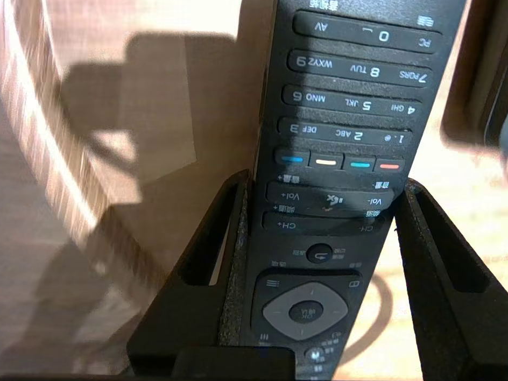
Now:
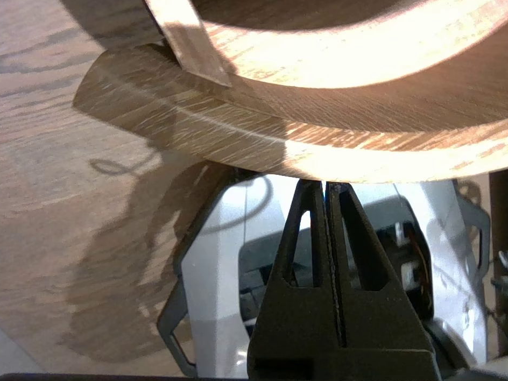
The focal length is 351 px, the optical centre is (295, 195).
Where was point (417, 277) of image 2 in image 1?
out of view
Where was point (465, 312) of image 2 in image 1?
out of view
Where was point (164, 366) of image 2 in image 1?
out of view
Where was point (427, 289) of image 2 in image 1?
out of view
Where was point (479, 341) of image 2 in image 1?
out of view
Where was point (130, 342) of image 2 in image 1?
out of view
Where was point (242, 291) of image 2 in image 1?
out of view
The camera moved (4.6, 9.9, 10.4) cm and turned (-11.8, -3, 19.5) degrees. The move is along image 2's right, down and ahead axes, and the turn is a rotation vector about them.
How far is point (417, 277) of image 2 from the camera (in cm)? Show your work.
Same point in image 1: out of view, so can't triangulate
Depth: about 68.0 cm
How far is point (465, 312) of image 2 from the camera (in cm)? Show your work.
Same point in image 1: out of view, so can't triangulate
Depth: about 64.5 cm
